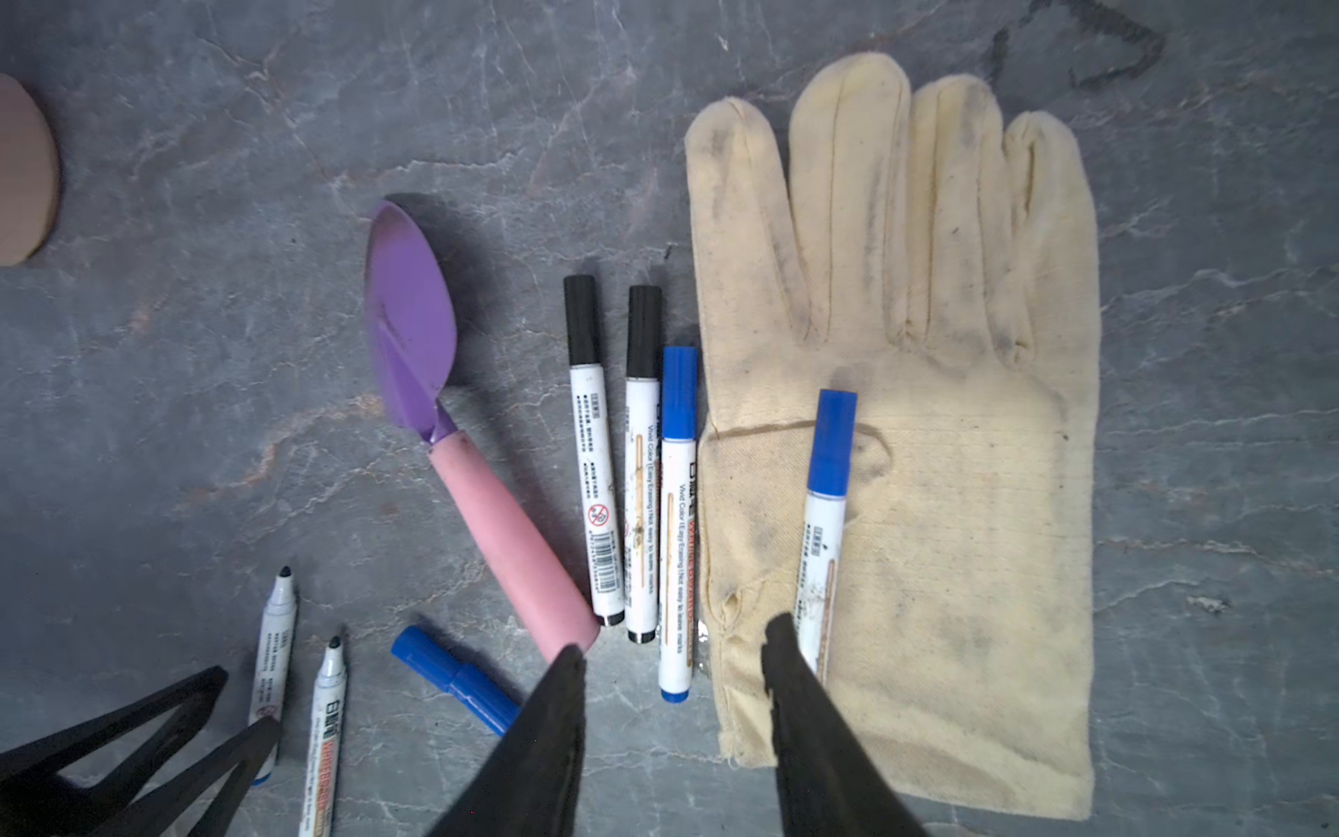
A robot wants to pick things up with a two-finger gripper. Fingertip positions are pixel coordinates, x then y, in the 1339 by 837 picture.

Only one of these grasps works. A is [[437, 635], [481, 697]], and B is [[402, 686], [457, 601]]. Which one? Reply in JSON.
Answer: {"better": "B", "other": "too_narrow"}

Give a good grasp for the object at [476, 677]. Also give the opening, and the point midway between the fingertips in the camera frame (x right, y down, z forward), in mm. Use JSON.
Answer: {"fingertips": [[446, 695], [471, 635]], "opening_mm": 36, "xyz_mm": [-108, 121, 230]}

